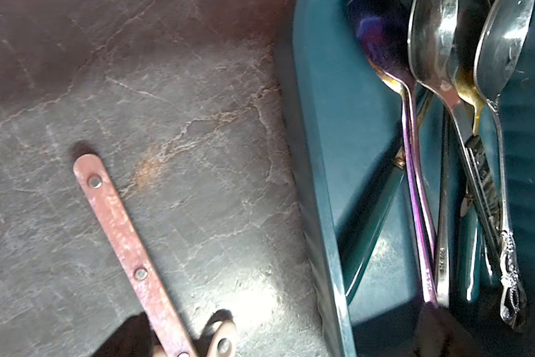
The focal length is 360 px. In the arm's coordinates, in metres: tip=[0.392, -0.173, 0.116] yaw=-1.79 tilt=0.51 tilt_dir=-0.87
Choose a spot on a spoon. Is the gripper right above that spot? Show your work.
Spoon: at (378, 18)
Where the gripper would land: (224, 213)
Gap right in the image ~ 0.082 m
Gap up in the image ~ 0.097 m
Image right, in the arm's axes = (cos(yaw), sin(yaw)) = (cos(-1.79), sin(-1.79)) = (-0.217, -0.976)
Image up, in the arm's axes = (-sin(yaw), cos(yaw)) = (0.976, -0.217)
Move = gap right * image right + gap up * image up = 0.082 * (-0.217, -0.976) + 0.097 * (0.976, -0.217) = (0.077, -0.101) m
Goal = tip + move = (0.392, -0.173) + (0.077, -0.101) = (0.469, -0.274) m
Length of the move = sqrt(0.077**2 + (-0.101)**2) = 0.127 m
Lined up (within 0.02 m)? 0.127 >= 0.02, so no
